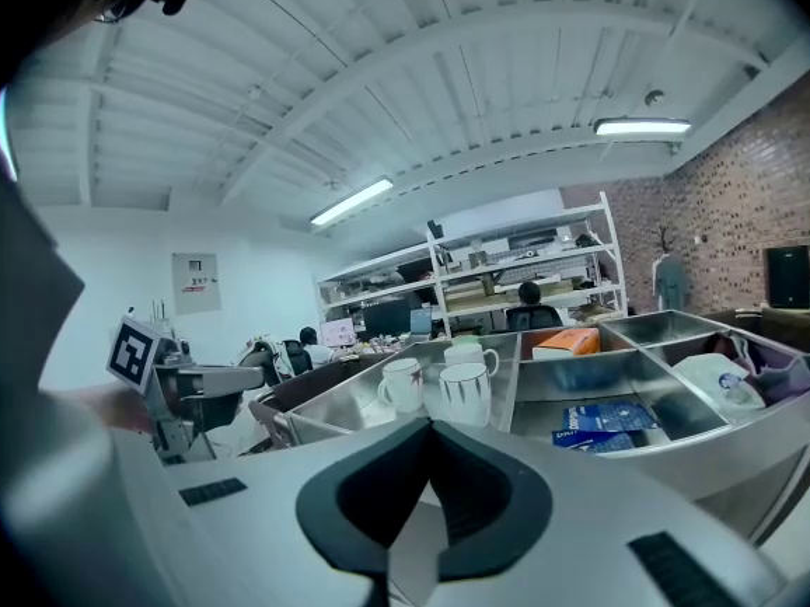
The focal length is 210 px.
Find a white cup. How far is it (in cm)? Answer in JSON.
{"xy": [400, 389], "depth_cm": 38.9}
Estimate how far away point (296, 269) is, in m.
2.769
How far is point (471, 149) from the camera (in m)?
2.106
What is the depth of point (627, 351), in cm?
26.6
